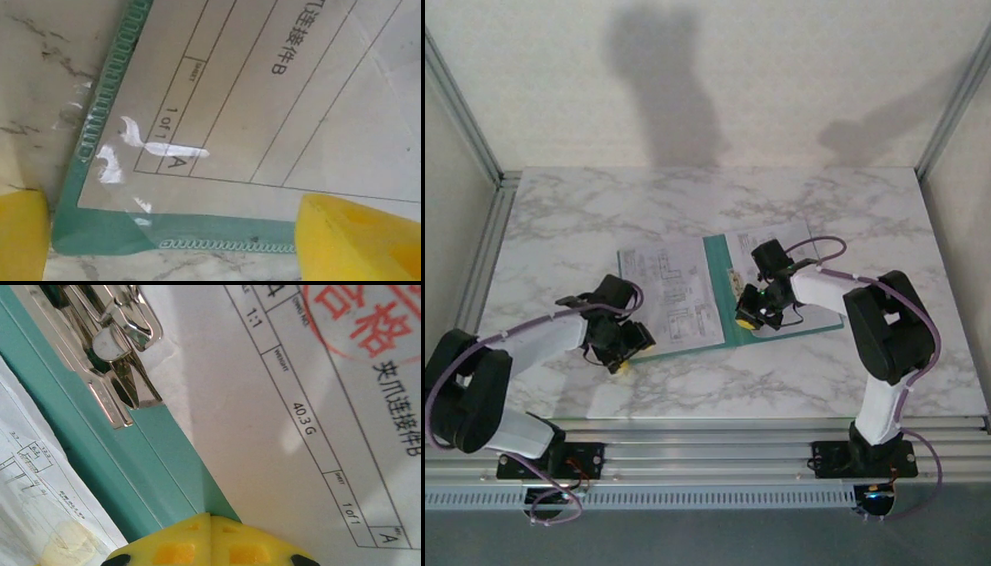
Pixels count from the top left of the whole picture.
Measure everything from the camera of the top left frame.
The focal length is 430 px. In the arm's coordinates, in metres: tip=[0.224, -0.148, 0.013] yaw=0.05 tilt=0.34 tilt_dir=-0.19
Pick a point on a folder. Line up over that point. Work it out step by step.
Folder: pixel (106, 229)
Going straight down, the gripper lands at: (167, 199)
Gap right in the image ≈ -0.014 m
Gap up in the image ≈ -0.005 m
Image right, in the arm's axes = (cos(yaw), sin(yaw)) = (cos(0.05), sin(0.05)) = (0.999, 0.050)
Image up, in the arm's axes = (-sin(yaw), cos(yaw)) = (-0.050, 0.999)
Move = gap right × image right + gap up × image up = -0.014 × (0.999, 0.050) + (-0.005) × (-0.050, 0.999) = (-0.014, -0.006) m
Goal = tip + move = (0.224, -0.148) + (-0.014, -0.006) = (0.210, -0.154) m
Distance to move = √((-0.014)² + (-0.006)²) = 0.015 m
Lined up already (within 0.02 m)? 0.015 < 0.02, so yes
